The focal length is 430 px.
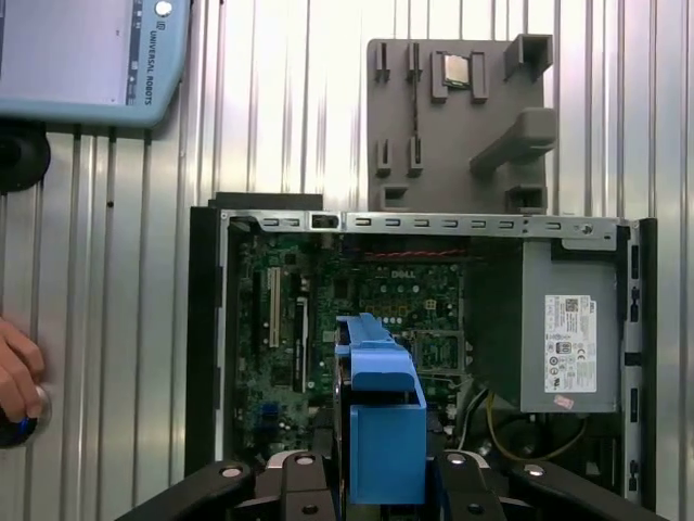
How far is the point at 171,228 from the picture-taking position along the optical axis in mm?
491

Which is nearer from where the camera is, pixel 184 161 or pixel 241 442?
pixel 241 442

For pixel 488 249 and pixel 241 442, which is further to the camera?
pixel 241 442

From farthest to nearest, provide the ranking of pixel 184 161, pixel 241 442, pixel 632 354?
1. pixel 184 161
2. pixel 241 442
3. pixel 632 354

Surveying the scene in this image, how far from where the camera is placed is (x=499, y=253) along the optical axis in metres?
0.386

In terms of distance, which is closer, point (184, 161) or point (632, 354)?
point (632, 354)

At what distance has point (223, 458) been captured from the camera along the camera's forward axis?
1.059ft

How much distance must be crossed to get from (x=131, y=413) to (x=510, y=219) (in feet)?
1.467

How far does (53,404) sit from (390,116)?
0.504 m

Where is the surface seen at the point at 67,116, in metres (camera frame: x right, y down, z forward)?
(-0.299, -0.161, 0.460)

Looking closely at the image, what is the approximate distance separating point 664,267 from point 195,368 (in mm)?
536

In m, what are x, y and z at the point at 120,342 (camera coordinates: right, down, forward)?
(-0.254, 0.087, 0.485)

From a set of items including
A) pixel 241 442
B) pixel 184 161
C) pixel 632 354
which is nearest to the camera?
pixel 632 354

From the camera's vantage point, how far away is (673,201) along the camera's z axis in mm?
514

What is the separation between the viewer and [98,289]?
1.593 ft

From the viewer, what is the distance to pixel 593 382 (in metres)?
0.342

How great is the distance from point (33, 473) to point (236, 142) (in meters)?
0.438

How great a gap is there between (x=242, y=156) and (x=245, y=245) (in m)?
0.106

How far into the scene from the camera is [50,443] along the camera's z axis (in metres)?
0.479

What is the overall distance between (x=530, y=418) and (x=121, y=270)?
0.496m

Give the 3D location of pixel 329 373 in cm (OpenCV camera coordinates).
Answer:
(-1.7, 11.9, 47.5)

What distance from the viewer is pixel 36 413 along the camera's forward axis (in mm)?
450

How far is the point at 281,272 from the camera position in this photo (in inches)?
18.57
